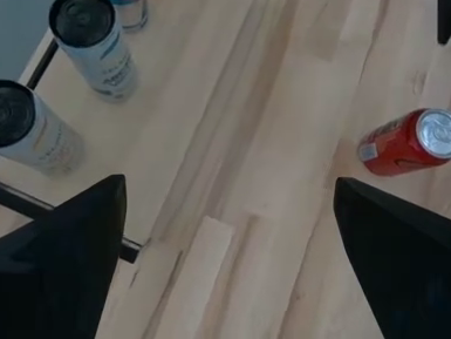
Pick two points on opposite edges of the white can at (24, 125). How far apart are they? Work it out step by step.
True span: about 5.3 cm
Edges: (10, 158), (38, 96)
Span in the image = sqrt((38 - 10)^2 + (158 - 96)^2) = 68 px
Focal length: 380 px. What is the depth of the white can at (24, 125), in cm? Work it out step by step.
Depth = focal length * true span / span in the image = 380 * 5.3 / 68 = 29.6 cm
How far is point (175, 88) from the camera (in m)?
0.468
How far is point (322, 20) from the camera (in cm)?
56.2
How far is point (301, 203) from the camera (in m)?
0.492
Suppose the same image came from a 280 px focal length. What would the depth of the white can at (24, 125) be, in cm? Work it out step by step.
Depth = focal length * true span / span in the image = 280 * 5.3 / 68 = 21.8 cm
